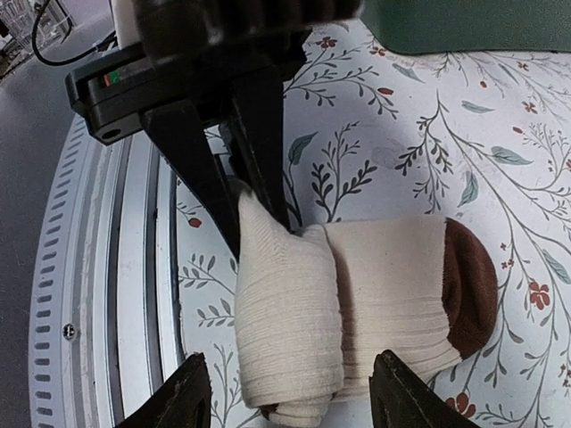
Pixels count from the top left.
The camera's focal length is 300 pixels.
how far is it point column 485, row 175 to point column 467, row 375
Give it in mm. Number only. 112
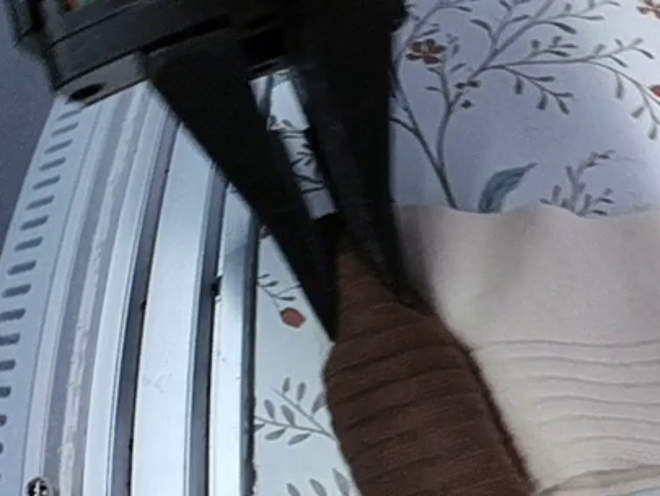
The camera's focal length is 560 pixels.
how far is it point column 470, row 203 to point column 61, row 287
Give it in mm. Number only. 157
